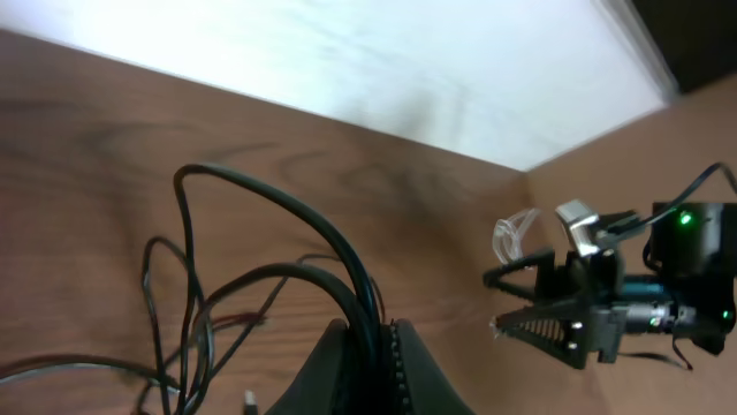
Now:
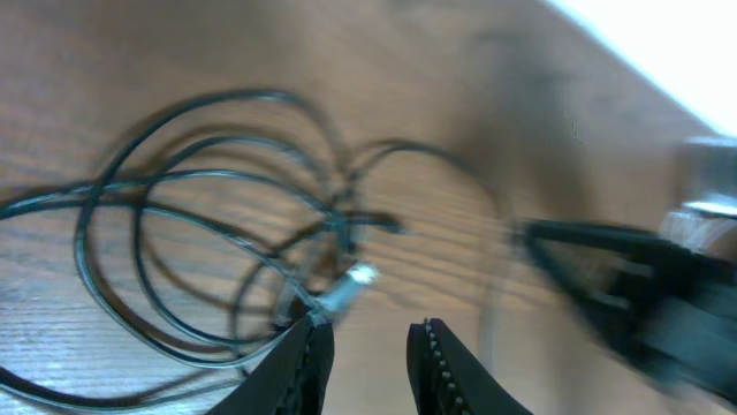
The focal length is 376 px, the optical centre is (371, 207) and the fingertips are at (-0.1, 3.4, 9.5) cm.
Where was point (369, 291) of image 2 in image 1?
[246, 376]
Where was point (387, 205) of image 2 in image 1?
[246, 304]
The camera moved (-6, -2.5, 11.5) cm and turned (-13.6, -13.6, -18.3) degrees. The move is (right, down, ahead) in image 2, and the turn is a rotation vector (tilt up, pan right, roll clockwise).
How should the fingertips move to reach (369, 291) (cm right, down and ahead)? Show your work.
Match in image 1: (246, 376)
Lens distortion: small
With the camera's turn undone = (246, 376) rotated by (13.6, 13.6, 18.3) degrees = (316, 244)
Parallax in x = 316 − 369 = -53 px
Pixels from centre = 316 − 371 = -55 px
Depth = (focal length × move right − pixels from centre × move ahead) ÷ parallax = (376 × (-6) − (-55) × 11.5) ÷ (-53) = (-2256 − (-632.5)) ÷ (-53) = -1623.5 ÷ (-53) = 30.6 cm
Right of the camera = (x − centre x) × depth ÷ focal length = (369 − 371) × 30.6 ÷ 376 = -0.2 cm
Down from the camera = (y − centre y) × depth ÷ focal length = (291 − 207) × 30.6 ÷ 376 = 6.8 cm
Offset = (right, down, depth) − fingertips = (-0.2, 6.8, 30.6) − (-0.1, 3.4, 9.5) = (-0.1, 3.4, 21.1) cm
Between the fingers? no
